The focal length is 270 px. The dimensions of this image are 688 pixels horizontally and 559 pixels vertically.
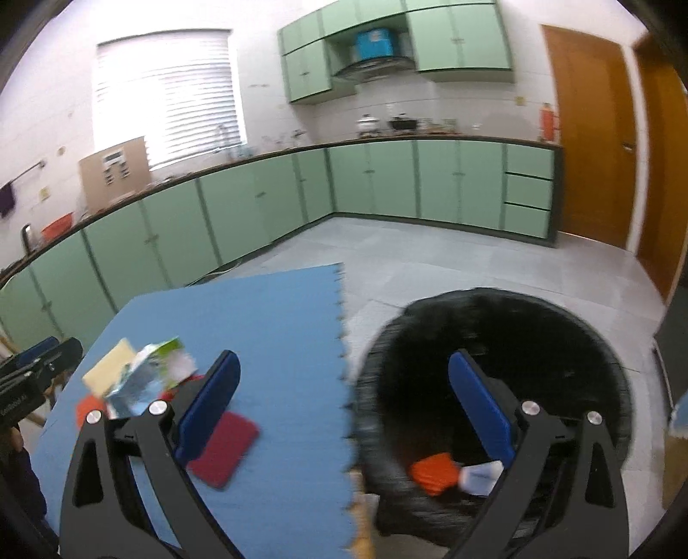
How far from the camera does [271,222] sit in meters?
2.040

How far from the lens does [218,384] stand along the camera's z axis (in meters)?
0.085

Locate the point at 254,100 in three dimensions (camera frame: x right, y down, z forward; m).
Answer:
(-0.916, -1.799, 2.050)

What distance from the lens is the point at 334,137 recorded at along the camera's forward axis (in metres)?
2.732

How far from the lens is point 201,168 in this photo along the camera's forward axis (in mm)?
1867

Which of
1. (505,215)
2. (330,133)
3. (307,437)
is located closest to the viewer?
(307,437)

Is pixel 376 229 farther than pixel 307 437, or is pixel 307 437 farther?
pixel 376 229

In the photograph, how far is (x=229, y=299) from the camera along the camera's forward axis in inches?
18.04

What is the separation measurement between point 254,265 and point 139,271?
85.2 centimetres

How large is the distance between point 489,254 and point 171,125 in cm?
261.8

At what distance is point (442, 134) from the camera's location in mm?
1679

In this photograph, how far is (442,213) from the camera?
1981 mm

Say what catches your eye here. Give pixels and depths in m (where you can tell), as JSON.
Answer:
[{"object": "black-lined trash bin", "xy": [559, 340], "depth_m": 0.275}, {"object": "orange foam net", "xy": [432, 471]}, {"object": "paper cup", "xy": [482, 473]}, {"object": "dark red packet", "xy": [224, 447], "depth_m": 0.195}, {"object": "pale yellow sponge-like block", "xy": [110, 366]}]

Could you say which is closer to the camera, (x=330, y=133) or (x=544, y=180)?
(x=544, y=180)

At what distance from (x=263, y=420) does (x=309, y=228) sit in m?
2.314

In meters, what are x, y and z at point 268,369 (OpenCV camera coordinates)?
(-0.096, 0.106, 0.298)

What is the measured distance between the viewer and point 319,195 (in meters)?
2.416

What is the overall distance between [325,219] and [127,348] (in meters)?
2.486
